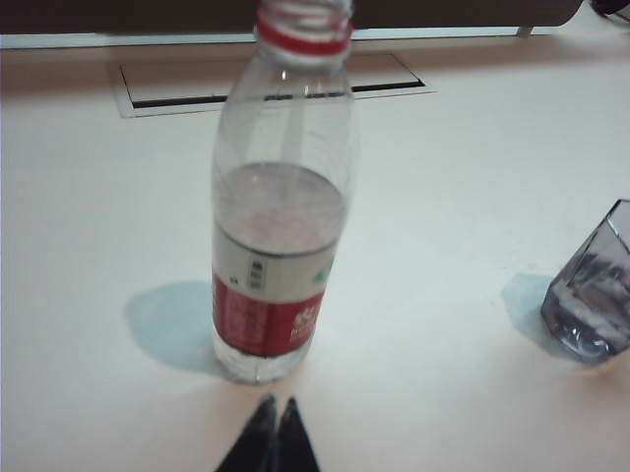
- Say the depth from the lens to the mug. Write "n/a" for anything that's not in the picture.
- 0.31 m
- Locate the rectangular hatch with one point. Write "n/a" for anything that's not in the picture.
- (177, 83)
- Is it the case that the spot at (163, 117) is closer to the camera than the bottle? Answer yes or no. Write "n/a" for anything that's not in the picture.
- no
